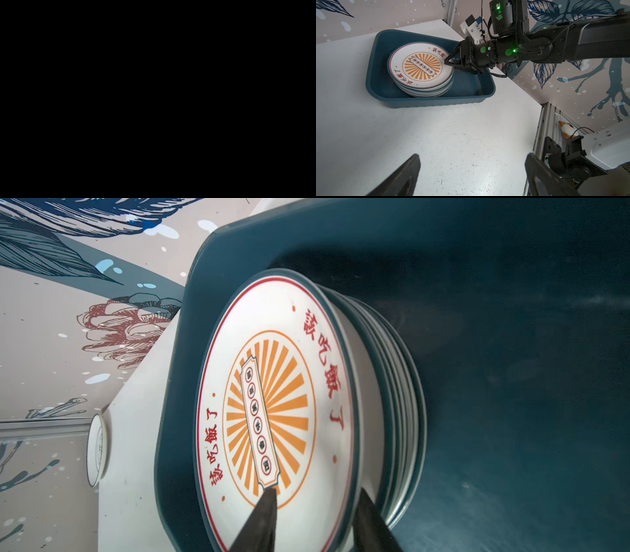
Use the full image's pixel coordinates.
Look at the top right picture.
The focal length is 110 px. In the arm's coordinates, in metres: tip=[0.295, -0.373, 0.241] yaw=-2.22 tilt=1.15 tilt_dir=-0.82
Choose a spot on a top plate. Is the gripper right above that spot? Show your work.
Top plate: at (421, 66)
Spot straight below the gripper: (438, 176)
Offset right in the image ≈ -0.105 m
Offset up in the image ≈ 0.258 m
Image right, in the arm's axes = (cos(yaw), sin(yaw)) = (cos(-2.22), sin(-2.22)) = (-0.605, -0.797)
Image up, in the arm's axes = (-sin(yaw), cos(yaw)) = (0.797, -0.605)
Move = offset right * image right + offset up * image up = -0.105 * (-0.605, -0.797) + 0.258 * (0.797, -0.605) = (0.269, -0.072) m
Goal = tip + move = (0.295, -0.373) + (0.269, -0.072) = (0.564, -0.445) m
Distance to move = sqrt(0.269^2 + (-0.072)^2) = 0.278 m
Lined up (within 0.02 m)? 0.278 >= 0.02, so no
